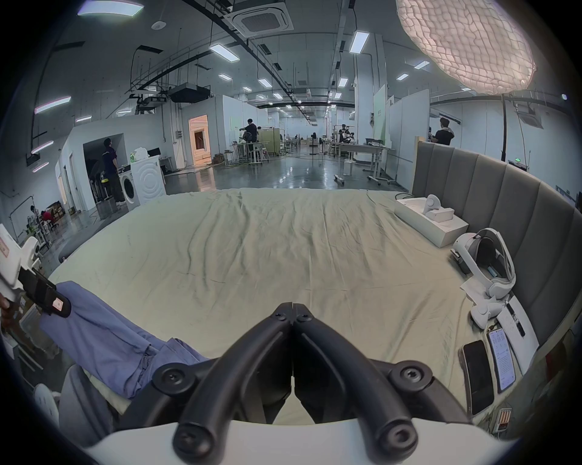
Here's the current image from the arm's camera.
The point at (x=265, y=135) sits 5951 mm from the camera.
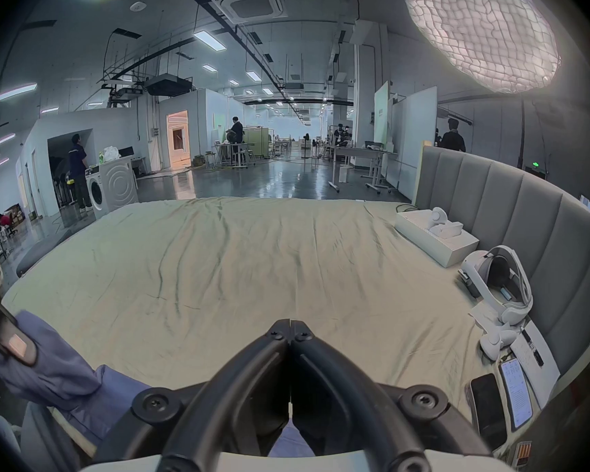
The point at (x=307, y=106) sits 5993 mm from the camera.
